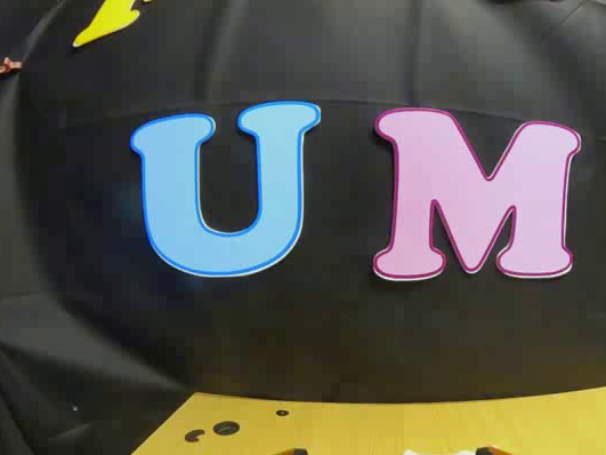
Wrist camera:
Say the depth of point (396, 344). Reply in plain English.
Answer: Roughly 24 inches from the viewpoint.
Say the depth of the light wooden table located at (578, 420). Reply in plain English.
Answer: Roughly 18 inches from the viewpoint.
Say the depth of point (387, 215). Reply in plain English.
Answer: Roughly 22 inches from the viewpoint.
Say the depth of point (347, 240). Reply in plain English.
Answer: Roughly 23 inches from the viewpoint.
Say the depth of point (216, 173). Reply in plain English.
Answer: Roughly 24 inches from the viewpoint.
Say the depth of point (507, 418). Reply in plain English.
Answer: Roughly 21 inches from the viewpoint.
Is point (267, 81) more distant from the camera than 30 inches?
Answer: No.
Measure the straight-line distance from point (554, 134) to the light wooden table located at (578, 420). Reply in plain English.
Answer: It comes to 24 inches.
